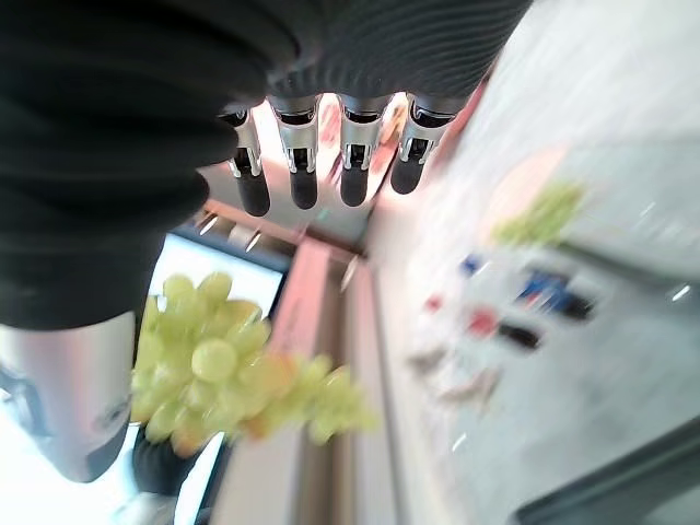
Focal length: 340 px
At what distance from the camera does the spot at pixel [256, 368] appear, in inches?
6.5

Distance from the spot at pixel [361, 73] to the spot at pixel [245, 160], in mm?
108

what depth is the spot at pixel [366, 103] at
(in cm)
13.2

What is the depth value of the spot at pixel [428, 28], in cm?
7.9

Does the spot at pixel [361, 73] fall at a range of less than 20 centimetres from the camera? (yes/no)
Yes

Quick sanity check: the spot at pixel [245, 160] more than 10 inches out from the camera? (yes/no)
No

